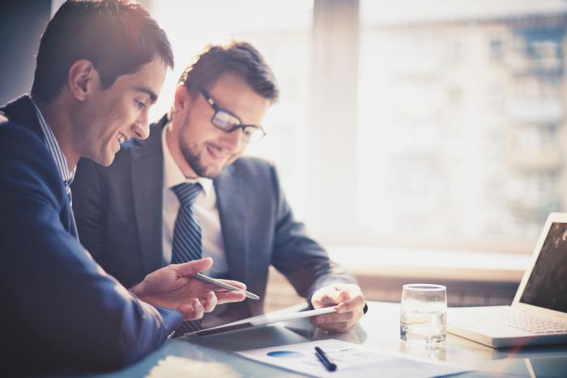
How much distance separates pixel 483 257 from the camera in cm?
243

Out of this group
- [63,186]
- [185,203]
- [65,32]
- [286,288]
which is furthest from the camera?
[286,288]

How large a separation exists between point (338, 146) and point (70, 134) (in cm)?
164

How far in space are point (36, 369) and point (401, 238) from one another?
2.01m

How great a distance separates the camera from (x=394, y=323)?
130 centimetres

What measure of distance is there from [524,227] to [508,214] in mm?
99

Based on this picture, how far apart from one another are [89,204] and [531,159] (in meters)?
1.94

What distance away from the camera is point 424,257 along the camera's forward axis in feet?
7.78

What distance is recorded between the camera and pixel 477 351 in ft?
3.42

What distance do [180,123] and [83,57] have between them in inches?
27.6

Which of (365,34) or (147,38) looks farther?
(365,34)

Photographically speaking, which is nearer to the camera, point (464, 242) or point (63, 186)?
point (63, 186)

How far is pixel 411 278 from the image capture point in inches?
86.0

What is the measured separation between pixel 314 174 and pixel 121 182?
1.20 metres

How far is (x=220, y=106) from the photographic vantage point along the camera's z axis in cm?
179

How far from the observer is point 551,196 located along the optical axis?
2477mm

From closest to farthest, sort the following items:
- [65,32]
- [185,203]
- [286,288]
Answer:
[65,32], [185,203], [286,288]

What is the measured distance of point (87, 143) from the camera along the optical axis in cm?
121

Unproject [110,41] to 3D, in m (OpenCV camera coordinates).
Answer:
(-0.37, -0.32, 1.16)

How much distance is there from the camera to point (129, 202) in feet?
5.30

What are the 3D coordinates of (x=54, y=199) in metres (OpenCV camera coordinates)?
(-0.39, 0.02, 0.91)

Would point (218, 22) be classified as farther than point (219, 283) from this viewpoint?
Yes

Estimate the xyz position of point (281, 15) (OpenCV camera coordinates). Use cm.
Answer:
(-1, -85, 263)
